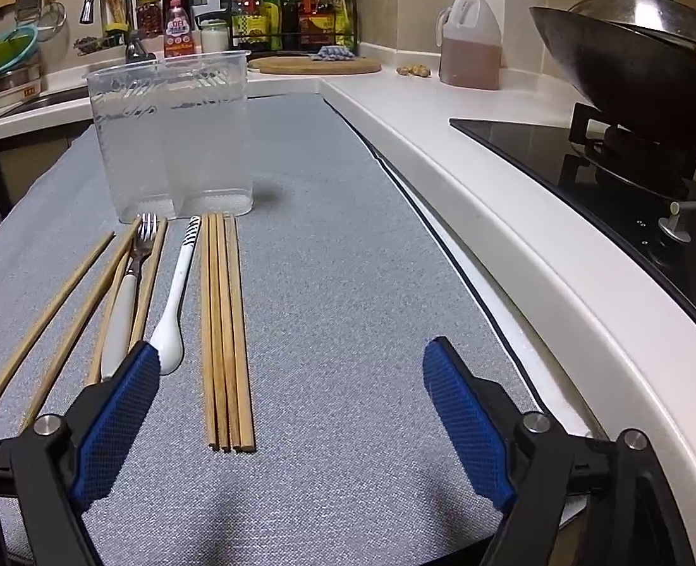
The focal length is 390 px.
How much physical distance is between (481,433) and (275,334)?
174 millimetres

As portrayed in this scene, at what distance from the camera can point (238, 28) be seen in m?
0.96

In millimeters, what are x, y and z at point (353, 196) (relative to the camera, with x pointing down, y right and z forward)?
(-88, 7, 391)

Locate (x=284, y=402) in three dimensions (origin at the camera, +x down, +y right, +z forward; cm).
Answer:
(6.5, -3.2, 20.0)

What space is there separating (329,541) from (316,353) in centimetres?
11.3

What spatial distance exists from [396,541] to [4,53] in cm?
142.5

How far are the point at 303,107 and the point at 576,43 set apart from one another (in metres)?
0.50

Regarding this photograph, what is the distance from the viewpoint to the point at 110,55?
961 mm

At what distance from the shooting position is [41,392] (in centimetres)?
17.4

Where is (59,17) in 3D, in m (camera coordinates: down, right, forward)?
(-0.909, -0.967, 0.816)

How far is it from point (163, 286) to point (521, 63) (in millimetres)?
956

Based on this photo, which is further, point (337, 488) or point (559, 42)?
point (559, 42)

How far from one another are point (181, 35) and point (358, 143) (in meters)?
0.93

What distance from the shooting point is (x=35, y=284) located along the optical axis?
0.815 feet

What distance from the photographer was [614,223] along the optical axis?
263 mm

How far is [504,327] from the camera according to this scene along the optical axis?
250mm

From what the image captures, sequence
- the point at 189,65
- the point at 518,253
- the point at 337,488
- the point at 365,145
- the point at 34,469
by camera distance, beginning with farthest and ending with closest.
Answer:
the point at 365,145 > the point at 189,65 > the point at 518,253 > the point at 337,488 > the point at 34,469

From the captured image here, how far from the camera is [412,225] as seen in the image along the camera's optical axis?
1.149 ft

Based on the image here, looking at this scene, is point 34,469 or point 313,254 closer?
point 34,469

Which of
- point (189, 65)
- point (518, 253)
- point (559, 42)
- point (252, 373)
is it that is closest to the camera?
point (252, 373)

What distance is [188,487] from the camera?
153 mm

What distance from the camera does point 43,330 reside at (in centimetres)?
21.4

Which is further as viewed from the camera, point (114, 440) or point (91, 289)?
point (91, 289)
